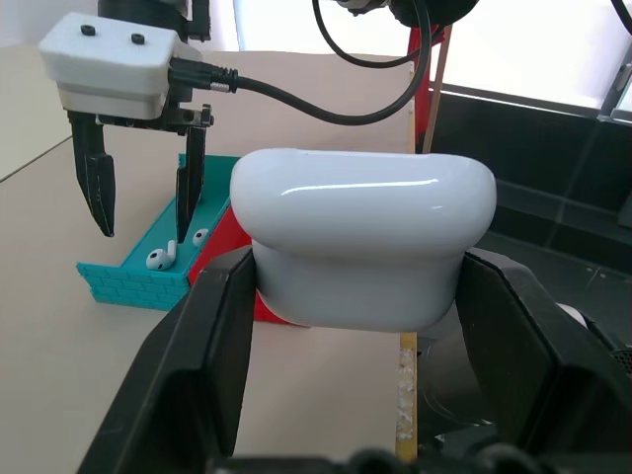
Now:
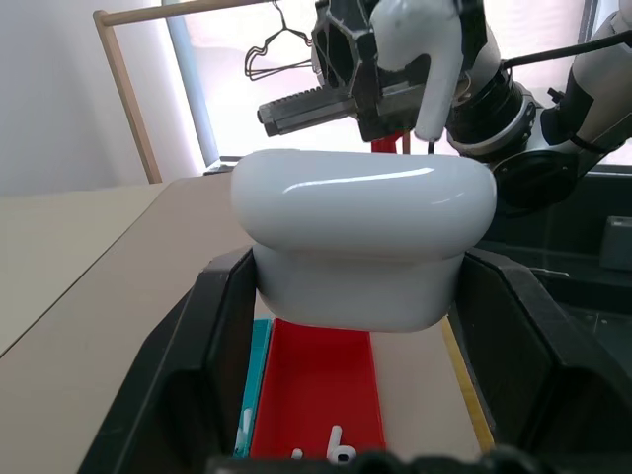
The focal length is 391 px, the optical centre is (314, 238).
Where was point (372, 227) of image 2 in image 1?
moved
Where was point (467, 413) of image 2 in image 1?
hidden
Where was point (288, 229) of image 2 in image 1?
moved
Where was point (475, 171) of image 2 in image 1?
on the gripper
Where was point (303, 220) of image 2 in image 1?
moved
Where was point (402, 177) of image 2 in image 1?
moved
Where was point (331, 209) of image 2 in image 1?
moved
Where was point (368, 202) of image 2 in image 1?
moved
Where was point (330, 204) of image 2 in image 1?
moved
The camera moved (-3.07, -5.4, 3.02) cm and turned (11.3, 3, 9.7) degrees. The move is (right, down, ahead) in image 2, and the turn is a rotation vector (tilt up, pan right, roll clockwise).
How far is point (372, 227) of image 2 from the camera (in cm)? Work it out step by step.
Match in image 1: it moved, so can't triangulate
Depth by eye ~ 7.5 cm
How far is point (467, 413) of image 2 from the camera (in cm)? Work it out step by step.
Match in image 1: hidden, so can't triangulate
Depth by eye ~ 24.7 cm
